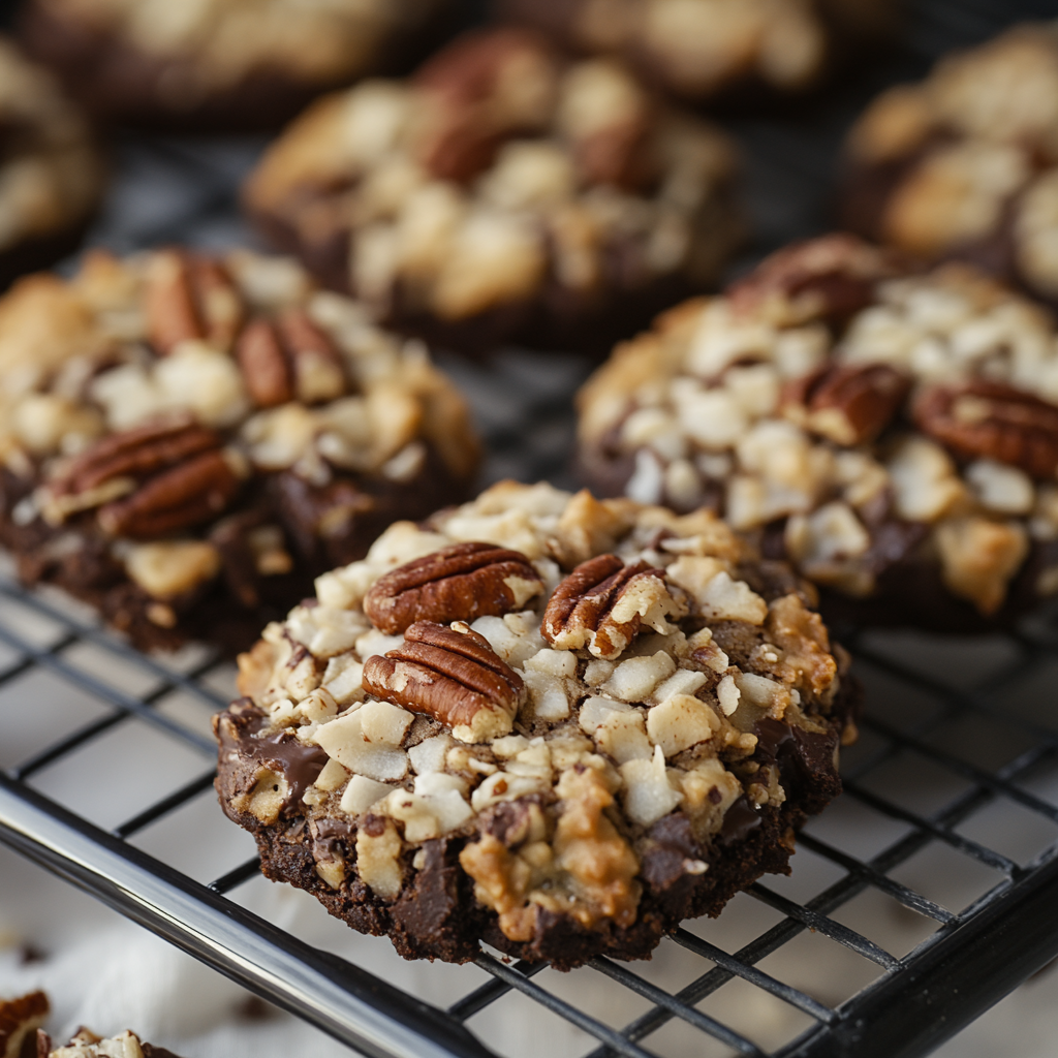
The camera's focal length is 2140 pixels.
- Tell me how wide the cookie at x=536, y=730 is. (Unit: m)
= 0.07
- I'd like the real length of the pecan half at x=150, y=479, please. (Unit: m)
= 0.02
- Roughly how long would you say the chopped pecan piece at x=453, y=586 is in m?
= 0.02
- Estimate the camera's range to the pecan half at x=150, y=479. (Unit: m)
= 0.27
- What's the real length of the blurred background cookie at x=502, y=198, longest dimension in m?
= 0.08
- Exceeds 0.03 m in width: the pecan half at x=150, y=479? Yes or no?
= No.
